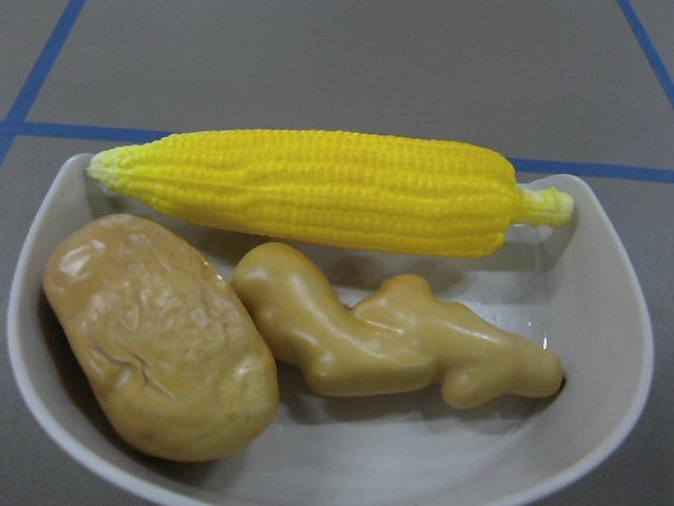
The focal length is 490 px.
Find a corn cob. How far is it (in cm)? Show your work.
Position in the image: (394, 194)
Endpoints: (90, 166), (572, 210)
Size in pixels = √((572 - 90)² + (210 - 166)²) = 484 px
Actual size ≈ 19.9 cm
Depth = focal length · actual size / size in pixels = 490 · 19.9 / 484 = 20.1 cm
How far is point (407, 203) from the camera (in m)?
0.190
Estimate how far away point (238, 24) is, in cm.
32.1
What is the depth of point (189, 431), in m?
0.140
